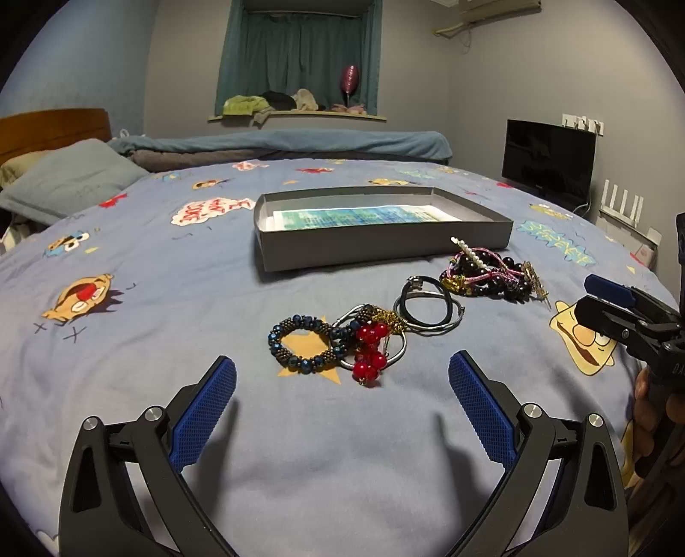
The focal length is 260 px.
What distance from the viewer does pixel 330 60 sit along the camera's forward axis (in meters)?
2.166

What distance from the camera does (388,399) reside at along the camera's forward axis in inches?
5.01

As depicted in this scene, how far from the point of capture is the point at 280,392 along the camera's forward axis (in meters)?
0.128

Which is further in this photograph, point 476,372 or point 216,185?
point 216,185

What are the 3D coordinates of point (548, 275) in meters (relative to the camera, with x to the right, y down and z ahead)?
(0.237, -0.010, 0.236)

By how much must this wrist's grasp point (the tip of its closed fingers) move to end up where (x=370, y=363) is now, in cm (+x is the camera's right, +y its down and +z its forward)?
(1.5, 0.9, 0.7)

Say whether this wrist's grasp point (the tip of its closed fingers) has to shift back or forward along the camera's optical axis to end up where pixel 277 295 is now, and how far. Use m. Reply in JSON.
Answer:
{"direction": "forward", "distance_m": 0.065}

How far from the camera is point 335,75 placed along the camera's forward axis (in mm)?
2262

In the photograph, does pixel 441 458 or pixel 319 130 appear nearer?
pixel 441 458

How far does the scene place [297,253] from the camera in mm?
216

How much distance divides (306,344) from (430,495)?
109mm

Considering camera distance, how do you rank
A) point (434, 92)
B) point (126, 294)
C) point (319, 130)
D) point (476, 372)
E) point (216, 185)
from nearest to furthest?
point (476, 372) < point (126, 294) < point (216, 185) < point (319, 130) < point (434, 92)

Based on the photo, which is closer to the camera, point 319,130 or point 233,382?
point 233,382

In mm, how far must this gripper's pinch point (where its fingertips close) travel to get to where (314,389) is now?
26

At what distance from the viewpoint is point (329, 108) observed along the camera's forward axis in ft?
7.729

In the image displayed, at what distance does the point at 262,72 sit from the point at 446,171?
248.3 cm

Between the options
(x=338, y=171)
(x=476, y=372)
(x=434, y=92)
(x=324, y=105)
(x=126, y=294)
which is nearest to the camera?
(x=476, y=372)

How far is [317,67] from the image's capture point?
2.170m

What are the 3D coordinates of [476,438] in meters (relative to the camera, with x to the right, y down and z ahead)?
(0.066, 0.077, 0.103)

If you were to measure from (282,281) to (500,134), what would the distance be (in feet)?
7.314

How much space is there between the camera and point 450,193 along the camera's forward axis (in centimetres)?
39.0

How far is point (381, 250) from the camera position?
0.775 ft

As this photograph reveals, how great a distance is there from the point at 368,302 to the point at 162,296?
17.3cm

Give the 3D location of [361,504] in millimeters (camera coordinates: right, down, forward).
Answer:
(8, 92, 81)

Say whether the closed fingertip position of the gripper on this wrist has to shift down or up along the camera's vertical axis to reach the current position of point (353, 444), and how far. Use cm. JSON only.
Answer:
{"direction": "down", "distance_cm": 3.9}

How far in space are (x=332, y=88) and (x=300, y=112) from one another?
0.804 metres

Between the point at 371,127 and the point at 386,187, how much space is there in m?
2.193
